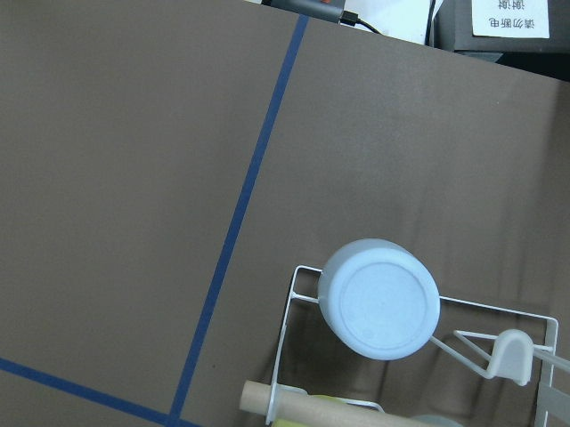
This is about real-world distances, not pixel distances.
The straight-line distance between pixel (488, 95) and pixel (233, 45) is 10in.
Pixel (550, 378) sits 14in from the camera.
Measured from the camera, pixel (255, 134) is 15in away.
